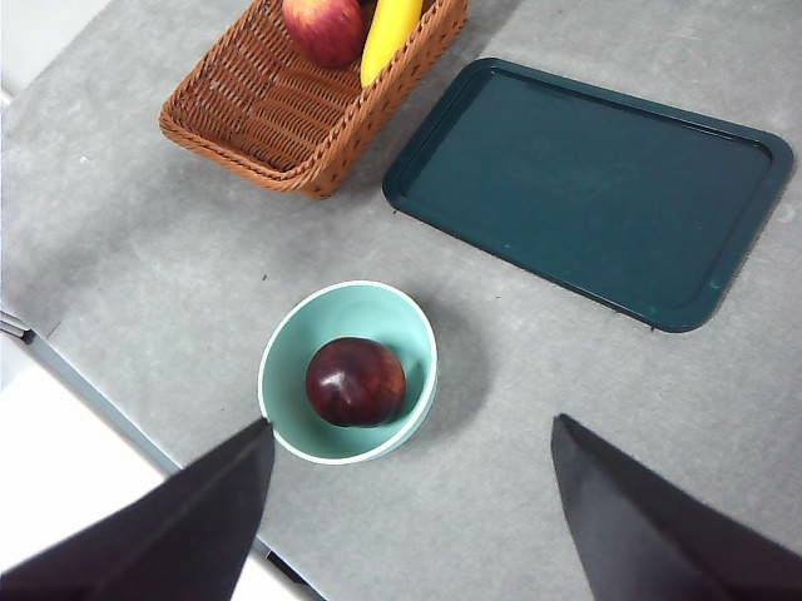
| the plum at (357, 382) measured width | 6.5 cm |
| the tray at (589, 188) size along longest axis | 27.1 cm |
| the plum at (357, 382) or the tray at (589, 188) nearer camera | the plum |
